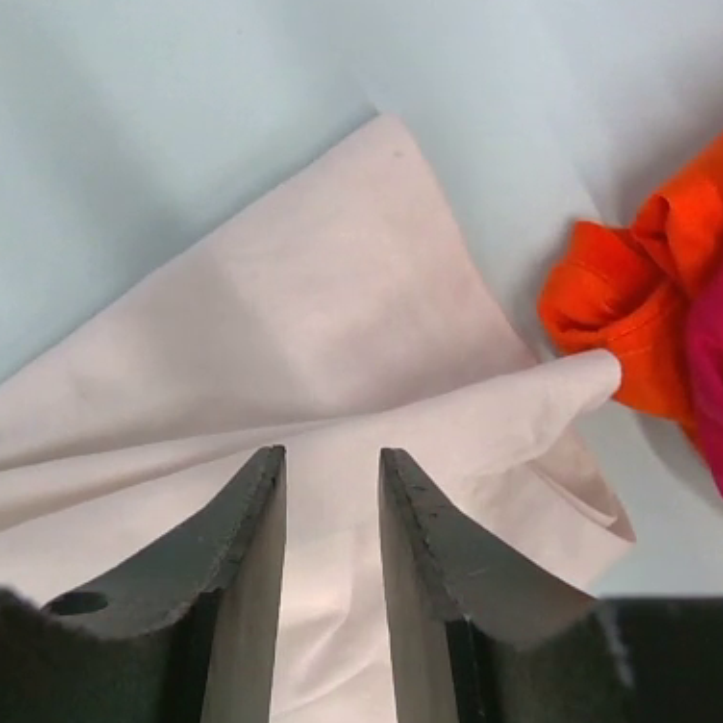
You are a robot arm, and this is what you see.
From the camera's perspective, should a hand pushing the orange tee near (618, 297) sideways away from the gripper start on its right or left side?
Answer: Left
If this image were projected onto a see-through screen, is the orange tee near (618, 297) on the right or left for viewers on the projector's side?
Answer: Right
